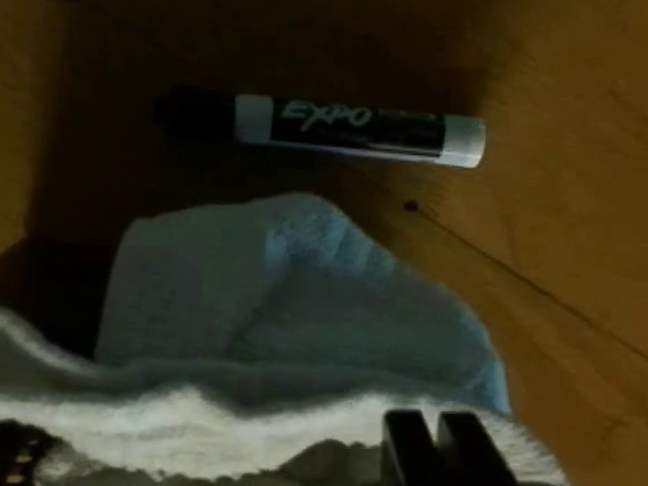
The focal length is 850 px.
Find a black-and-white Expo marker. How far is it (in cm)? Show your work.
Location: (358, 128)
Edges: (155, 109), (485, 144)
Size in pixels = sqrt((485 - 155)^2 + (144 - 109)^2) = 332 px
True size ≈ 12.1 cm
Depth = focal length * true size / size in pixels = 850 * 12.1 / 332 = 31.0 cm
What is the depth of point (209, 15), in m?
0.308
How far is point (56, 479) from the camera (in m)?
0.261
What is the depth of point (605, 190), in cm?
34.4
